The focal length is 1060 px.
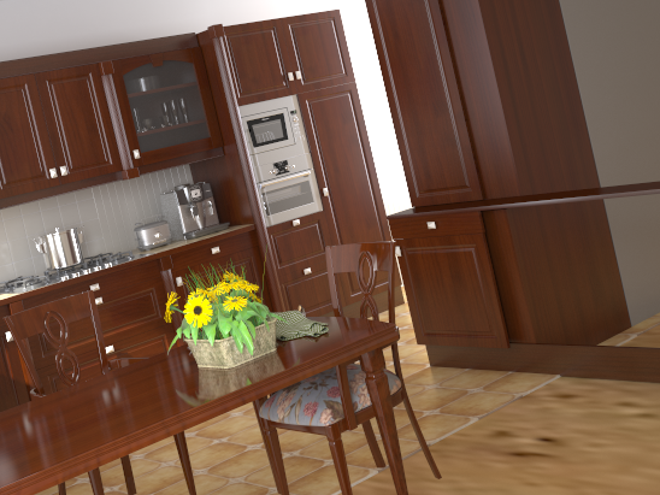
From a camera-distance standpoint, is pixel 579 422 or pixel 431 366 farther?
pixel 431 366

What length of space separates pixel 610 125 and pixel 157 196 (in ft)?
9.52

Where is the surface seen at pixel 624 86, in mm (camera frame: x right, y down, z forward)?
(1509, -826, 5396)

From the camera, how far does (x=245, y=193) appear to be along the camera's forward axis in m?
6.48

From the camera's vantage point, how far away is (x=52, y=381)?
5693mm

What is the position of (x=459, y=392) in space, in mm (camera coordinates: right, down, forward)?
(587, 649, 4911)

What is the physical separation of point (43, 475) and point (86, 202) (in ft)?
14.0

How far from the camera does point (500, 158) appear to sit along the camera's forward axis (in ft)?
16.1

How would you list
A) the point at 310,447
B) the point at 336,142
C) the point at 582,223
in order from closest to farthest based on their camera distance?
the point at 310,447
the point at 582,223
the point at 336,142

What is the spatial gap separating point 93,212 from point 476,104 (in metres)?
2.66

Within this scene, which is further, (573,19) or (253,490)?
(573,19)

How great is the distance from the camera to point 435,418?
15.1 ft

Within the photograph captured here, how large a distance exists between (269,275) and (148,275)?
0.79 m

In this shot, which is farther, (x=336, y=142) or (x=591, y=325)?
(x=336, y=142)

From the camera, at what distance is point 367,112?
785cm

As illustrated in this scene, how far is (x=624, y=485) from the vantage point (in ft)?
11.5

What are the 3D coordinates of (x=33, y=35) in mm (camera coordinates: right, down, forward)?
(-1775, -1265, 6277)

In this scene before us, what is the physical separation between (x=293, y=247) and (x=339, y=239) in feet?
1.23

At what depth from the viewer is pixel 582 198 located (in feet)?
14.3

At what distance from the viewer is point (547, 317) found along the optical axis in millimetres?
4941

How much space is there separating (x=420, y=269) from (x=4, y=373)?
2193mm

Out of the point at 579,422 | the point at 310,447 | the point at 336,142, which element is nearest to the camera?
the point at 579,422

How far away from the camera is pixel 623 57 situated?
5404 millimetres
